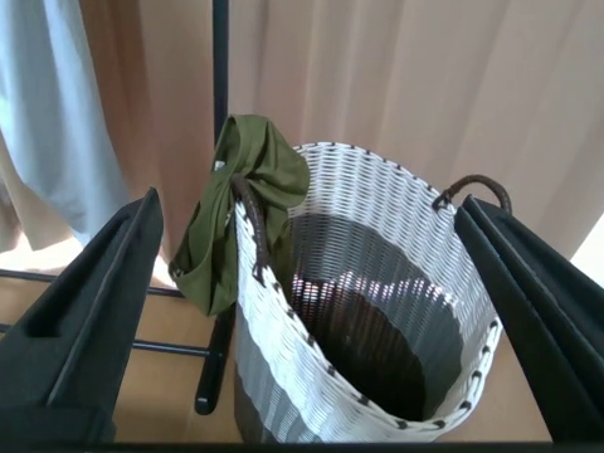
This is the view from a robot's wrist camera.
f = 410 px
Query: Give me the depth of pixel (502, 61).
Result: 71 centimetres
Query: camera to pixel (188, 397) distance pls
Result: 77 centimetres
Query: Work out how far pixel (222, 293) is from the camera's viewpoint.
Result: 53 centimetres
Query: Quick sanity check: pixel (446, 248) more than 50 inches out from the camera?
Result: no
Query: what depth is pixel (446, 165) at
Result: 89 centimetres
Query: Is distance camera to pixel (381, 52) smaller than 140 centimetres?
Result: yes
